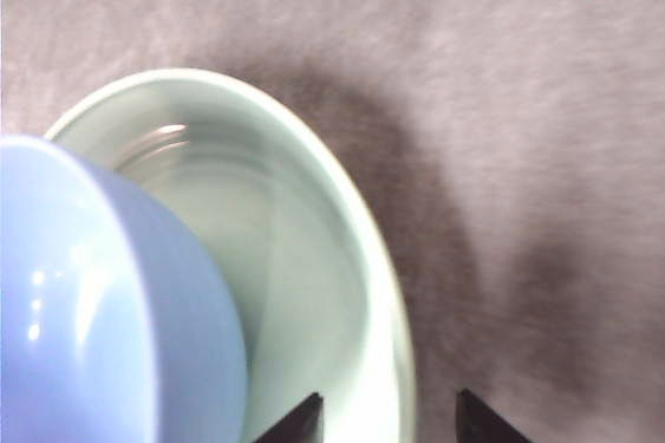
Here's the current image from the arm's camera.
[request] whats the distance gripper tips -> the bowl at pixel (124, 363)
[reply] Around 11.2 centimeters to the bowl at pixel (124, 363).
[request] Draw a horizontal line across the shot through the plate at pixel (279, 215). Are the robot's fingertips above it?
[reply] No.
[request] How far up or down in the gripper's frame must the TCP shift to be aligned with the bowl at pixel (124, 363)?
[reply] Move 2.2 centimeters down.
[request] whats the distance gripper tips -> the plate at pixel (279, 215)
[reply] Around 8.3 centimeters to the plate at pixel (279, 215).
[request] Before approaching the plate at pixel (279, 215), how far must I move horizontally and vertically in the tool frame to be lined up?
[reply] Go 3.7 centimeters left and 2.9 centimeters up.
